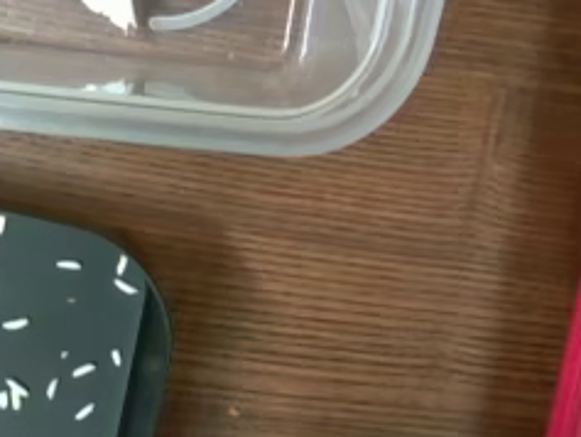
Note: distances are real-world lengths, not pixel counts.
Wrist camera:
Between point (143, 82) and point (50, 352), the distance is 7.6 cm.
The camera is separated from point (209, 241) by 21.6 cm.
From the lens, point (50, 352) is about 21.4 cm away.
Point (395, 209) appears at a camera distance of 21.8 cm.
The camera sees point (359, 389) at a depth of 22.6 cm.
The scene depth at point (138, 305) is 21.4 cm.
The distance between the lens and point (143, 82) is 20.3 cm.
